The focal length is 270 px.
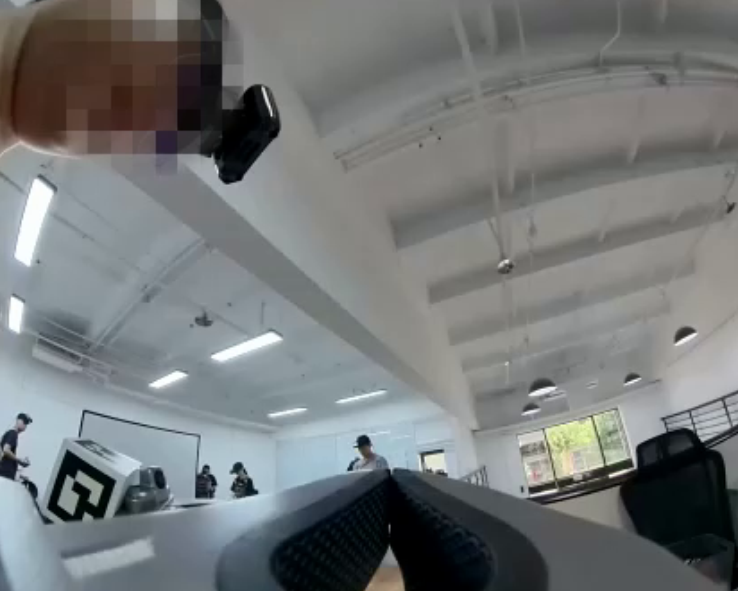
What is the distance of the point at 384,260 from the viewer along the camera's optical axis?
262.6 centimetres

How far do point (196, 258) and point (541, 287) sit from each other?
5042mm

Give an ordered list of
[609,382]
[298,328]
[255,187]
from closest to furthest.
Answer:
[255,187]
[298,328]
[609,382]

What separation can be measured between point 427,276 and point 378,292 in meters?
1.938

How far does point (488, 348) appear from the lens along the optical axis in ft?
18.054

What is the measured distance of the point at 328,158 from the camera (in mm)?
2004

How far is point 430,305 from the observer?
165.99 inches

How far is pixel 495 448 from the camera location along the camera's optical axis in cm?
581.8

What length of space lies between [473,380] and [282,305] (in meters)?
5.220

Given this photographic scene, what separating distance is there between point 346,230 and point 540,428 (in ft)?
22.399

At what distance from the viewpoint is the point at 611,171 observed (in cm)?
226.0

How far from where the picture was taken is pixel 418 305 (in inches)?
137.21

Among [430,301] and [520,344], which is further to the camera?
[520,344]

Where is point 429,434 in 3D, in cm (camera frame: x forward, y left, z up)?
(566.8, -137.9, -323.1)

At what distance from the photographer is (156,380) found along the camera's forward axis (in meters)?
4.048

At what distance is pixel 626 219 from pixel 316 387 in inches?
291.31

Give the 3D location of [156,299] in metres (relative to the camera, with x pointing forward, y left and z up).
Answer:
(3.454, 3.056, 0.036)

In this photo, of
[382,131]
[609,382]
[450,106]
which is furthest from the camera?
[609,382]

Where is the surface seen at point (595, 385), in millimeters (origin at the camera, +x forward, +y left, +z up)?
(5234, -5746, -2112)

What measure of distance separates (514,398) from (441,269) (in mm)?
4841

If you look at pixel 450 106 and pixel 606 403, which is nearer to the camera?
pixel 450 106

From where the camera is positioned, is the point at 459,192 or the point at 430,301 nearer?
the point at 459,192

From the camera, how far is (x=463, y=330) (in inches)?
203.97
